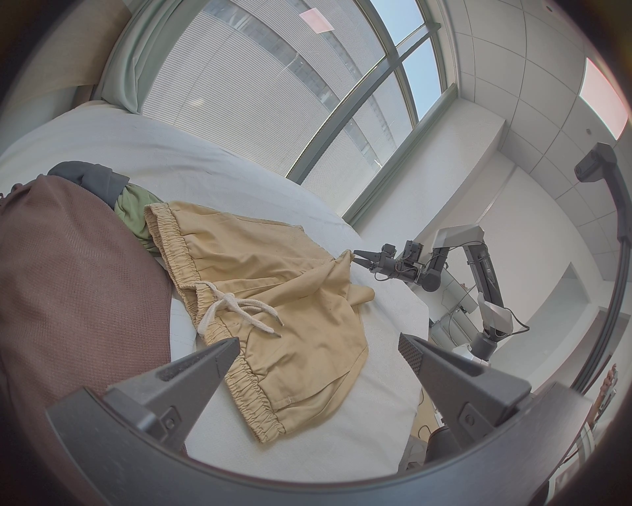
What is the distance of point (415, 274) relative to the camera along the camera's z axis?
47.4 cm

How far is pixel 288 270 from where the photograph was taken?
0.30 m

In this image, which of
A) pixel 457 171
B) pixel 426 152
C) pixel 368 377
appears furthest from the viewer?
pixel 426 152

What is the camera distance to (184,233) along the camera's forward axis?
0.623 ft

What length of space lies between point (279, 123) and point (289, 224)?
1062 millimetres

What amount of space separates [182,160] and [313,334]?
61.2 cm

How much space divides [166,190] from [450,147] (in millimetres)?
2662

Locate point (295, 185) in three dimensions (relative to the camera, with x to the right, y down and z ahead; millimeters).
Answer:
(-167, -555, 1334)

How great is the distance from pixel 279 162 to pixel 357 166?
929mm

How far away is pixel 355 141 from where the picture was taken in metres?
1.52

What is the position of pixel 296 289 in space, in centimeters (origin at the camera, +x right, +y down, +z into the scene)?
(-3.4, 6.2, 29.0)

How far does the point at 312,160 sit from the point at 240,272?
1.44m

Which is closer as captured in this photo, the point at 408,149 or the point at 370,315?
the point at 370,315

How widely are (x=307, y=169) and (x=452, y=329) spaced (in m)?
2.64

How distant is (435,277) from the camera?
433 millimetres

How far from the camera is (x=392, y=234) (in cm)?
203.0

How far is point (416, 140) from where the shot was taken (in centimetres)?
171.5

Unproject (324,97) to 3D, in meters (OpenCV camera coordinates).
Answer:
(0.071, -1.298, 1.106)

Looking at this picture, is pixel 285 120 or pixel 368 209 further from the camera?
pixel 368 209

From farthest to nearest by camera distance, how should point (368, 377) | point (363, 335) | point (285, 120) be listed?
point (285, 120)
point (363, 335)
point (368, 377)

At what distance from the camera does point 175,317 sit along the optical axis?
144 mm

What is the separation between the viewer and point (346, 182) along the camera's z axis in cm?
188.7

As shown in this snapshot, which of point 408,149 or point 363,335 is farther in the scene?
point 408,149
